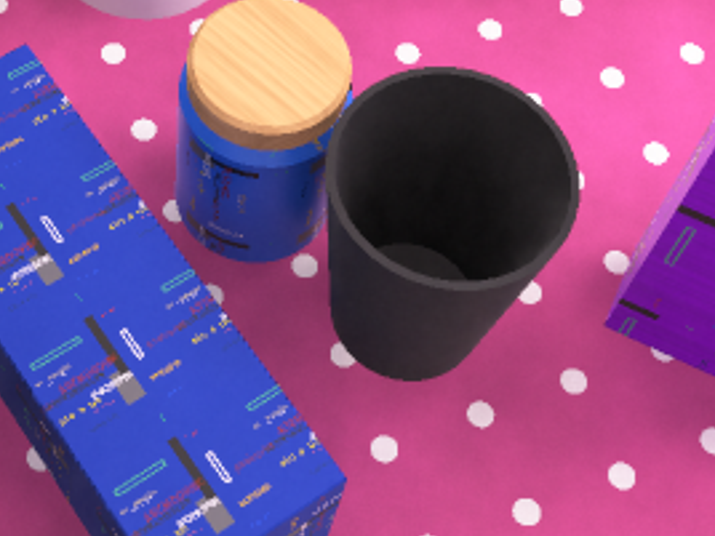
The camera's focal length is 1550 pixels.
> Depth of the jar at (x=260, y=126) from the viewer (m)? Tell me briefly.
It's 0.512m away.
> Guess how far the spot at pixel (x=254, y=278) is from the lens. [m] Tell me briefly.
It's 0.597m away.
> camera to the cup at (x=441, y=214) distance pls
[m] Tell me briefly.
About 0.588m.
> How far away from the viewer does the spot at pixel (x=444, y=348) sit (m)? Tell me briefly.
I'd estimate 0.547m.
